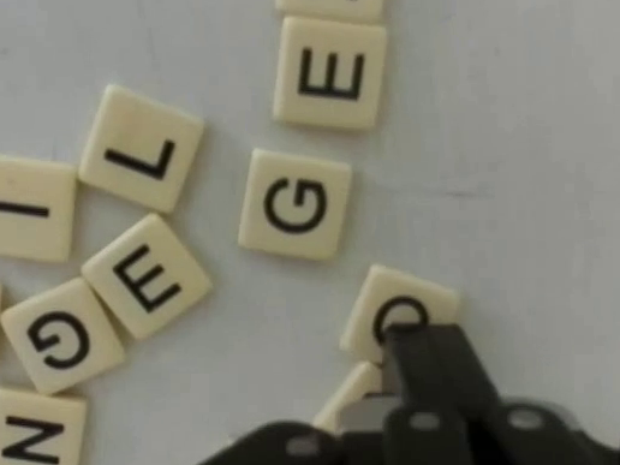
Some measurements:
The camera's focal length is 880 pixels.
(1) Depth estimate for the round-lettered tile, please. Report lengths in cm. No need to be exact. Number only.
Solution: 18
(2) What depth does the camera see the letter tile at? Report lengths in cm. No need to be exact. Number only.
Solution: 17
(3) Planning a pinch grasp on the letter tile: how wide is it? Report lengths in cm. No need to be exact. Number only.
Solution: 2
(4) Calculate the distance from the letter tile seen at [149, 276] to the round-lettered tile seen at [388, 303]. Report lengths in cm. No need to be exact. Number only.
Solution: 5
